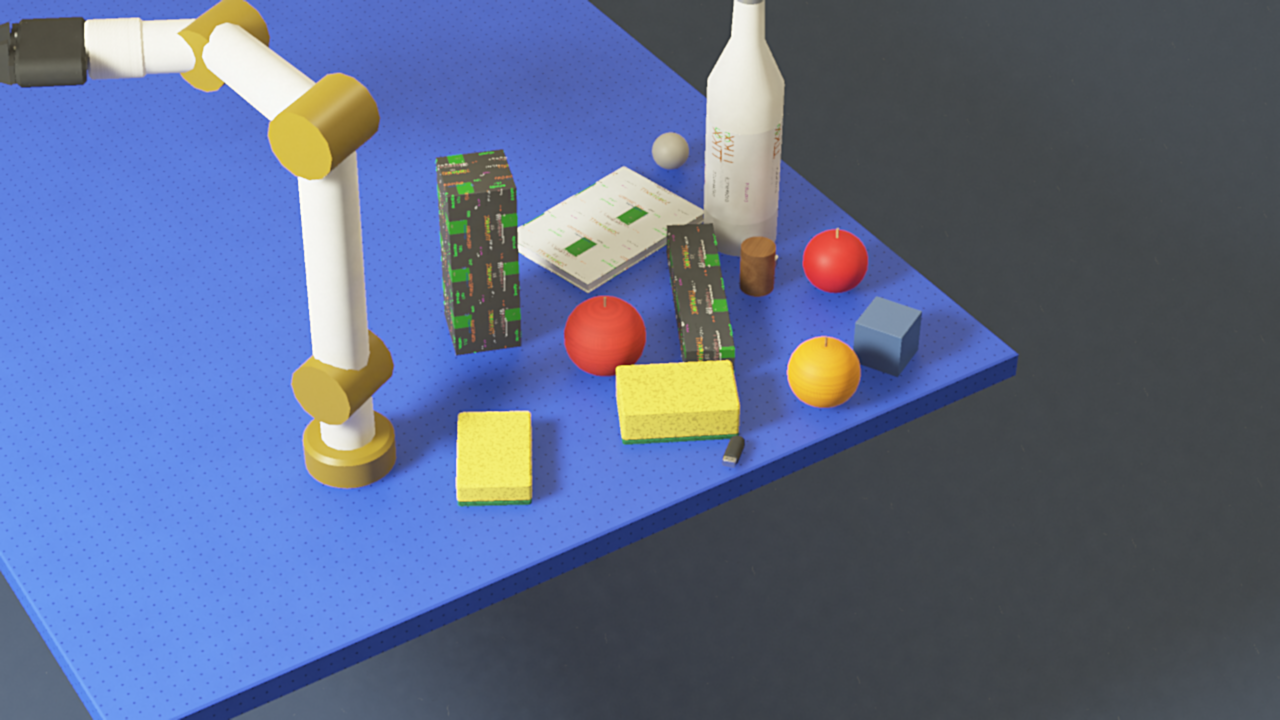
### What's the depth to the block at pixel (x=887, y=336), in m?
2.27m

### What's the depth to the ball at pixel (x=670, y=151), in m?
2.54m

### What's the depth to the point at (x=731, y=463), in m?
2.19m

